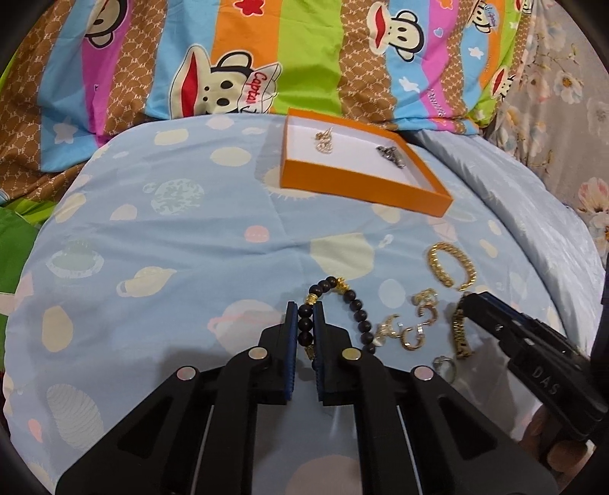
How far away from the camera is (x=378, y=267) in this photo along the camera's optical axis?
0.183 m

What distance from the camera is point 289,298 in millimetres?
150

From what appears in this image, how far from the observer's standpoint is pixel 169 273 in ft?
0.459

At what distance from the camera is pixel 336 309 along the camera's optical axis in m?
0.151

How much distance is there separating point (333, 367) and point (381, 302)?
0.103 meters

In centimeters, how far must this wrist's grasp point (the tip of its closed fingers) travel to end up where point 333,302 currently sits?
3.1

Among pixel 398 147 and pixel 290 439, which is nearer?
pixel 290 439

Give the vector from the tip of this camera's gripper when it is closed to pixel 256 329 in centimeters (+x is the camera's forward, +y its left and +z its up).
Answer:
(0.1, 2.8, -1.4)

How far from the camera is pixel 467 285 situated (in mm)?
189

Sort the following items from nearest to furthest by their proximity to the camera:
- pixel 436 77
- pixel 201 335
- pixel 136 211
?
pixel 201 335 < pixel 136 211 < pixel 436 77

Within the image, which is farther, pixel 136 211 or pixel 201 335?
pixel 136 211

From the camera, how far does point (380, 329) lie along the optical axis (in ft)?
0.479

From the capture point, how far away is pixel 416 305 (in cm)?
16.5

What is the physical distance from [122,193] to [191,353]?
0.178 metres

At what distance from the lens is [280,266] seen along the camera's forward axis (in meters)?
0.164

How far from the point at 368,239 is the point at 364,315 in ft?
0.242

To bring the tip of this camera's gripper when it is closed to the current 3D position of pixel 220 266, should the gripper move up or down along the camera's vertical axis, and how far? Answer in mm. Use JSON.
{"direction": "up", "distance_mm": 22}

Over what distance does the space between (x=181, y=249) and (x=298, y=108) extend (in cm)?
39.3

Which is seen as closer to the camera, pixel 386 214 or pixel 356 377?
pixel 356 377

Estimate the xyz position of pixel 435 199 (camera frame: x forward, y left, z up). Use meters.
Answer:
(0.238, -0.152, 0.055)

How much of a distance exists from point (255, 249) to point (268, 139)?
0.202 m

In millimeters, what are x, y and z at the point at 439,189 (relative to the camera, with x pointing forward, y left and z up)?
(268, -180, 77)

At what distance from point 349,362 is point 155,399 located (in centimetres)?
6.1

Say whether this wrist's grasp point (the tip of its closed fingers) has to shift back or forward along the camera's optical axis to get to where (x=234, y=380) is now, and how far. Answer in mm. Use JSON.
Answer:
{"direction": "back", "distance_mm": 73}

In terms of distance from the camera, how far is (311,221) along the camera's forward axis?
0.203m

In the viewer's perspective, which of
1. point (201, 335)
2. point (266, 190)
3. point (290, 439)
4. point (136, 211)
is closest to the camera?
point (290, 439)

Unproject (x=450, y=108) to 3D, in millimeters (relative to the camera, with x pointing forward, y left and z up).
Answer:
(525, -449, 428)
